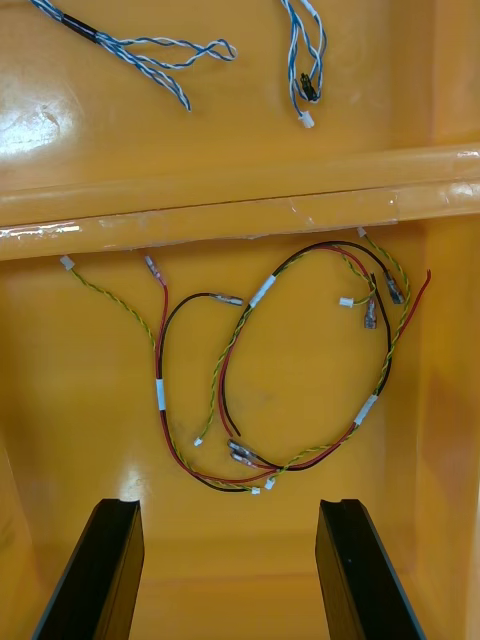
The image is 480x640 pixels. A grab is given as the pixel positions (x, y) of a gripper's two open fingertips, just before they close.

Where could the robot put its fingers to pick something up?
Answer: [[287, 112], [326, 70]]

